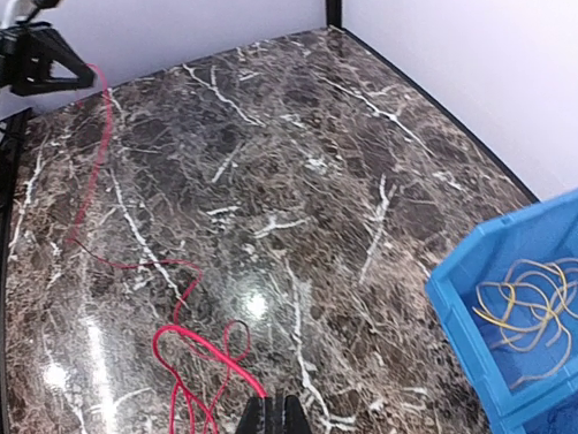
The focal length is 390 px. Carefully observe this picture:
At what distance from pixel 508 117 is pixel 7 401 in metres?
0.740

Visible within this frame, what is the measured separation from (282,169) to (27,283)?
0.378 metres

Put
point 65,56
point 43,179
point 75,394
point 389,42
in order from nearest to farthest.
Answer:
point 65,56
point 75,394
point 43,179
point 389,42

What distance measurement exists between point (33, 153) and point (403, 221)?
62.3cm

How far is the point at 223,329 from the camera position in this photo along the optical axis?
15.39 inches

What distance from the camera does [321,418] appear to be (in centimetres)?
32.9

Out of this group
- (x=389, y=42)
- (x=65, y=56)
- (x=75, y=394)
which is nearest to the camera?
(x=65, y=56)

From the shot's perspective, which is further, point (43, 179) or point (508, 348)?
point (43, 179)

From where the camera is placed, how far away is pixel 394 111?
0.604 m

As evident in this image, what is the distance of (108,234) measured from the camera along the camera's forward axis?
0.476m

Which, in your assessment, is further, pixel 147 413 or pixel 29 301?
pixel 29 301

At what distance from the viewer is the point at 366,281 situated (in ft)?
1.372

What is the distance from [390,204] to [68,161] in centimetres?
50.4

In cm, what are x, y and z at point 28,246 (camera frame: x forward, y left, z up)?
(46.8, 36.4, -4.3)

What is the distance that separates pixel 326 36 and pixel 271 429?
0.833 m

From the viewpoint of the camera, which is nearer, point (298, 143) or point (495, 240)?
point (495, 240)

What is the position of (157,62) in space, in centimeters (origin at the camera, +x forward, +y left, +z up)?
(77.2, 28.1, 33.2)

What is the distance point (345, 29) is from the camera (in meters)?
0.843

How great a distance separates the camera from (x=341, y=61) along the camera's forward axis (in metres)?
0.709

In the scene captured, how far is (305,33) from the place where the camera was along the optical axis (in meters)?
0.796

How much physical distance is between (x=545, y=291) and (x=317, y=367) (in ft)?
0.891

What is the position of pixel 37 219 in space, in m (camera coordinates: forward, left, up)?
(0.500, 0.369, -0.004)

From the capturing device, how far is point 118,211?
501 mm
